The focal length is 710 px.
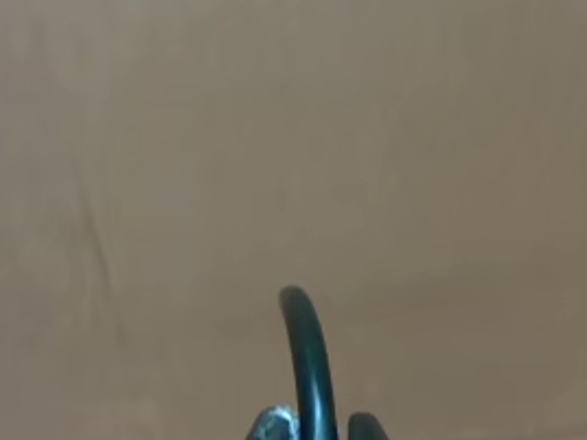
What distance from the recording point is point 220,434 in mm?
645

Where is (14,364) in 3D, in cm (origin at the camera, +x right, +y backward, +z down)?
(-22.1, -58.4, 11.4)

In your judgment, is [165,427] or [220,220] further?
[165,427]

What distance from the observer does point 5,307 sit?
1.807 feet

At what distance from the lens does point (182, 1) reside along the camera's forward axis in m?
0.424

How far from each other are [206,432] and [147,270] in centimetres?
18.5

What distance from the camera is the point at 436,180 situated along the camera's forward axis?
50.7 centimetres

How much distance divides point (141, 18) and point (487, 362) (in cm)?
40.3

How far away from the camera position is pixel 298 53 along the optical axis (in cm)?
44.7

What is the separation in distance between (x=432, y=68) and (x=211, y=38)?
0.144 m

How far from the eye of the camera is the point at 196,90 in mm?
459

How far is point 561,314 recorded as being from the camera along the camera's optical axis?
0.590m

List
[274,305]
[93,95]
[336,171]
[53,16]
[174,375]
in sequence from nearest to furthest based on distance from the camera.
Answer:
1. [53,16]
2. [93,95]
3. [336,171]
4. [274,305]
5. [174,375]

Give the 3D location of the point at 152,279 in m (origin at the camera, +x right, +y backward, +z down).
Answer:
(-0.105, -0.544, 0.044)

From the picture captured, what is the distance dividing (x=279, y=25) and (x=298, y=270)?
0.194 meters

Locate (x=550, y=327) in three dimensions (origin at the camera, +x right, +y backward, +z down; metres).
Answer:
(0.220, -0.597, 0.091)

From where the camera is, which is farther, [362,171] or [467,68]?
[362,171]

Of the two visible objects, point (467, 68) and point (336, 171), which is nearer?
point (467, 68)

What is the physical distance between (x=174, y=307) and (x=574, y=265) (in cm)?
31.9

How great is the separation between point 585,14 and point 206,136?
10.22 inches

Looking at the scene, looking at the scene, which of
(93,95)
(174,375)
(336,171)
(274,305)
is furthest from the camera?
(174,375)

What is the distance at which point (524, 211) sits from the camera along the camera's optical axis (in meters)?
0.527

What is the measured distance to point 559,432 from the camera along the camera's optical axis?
26.53 inches
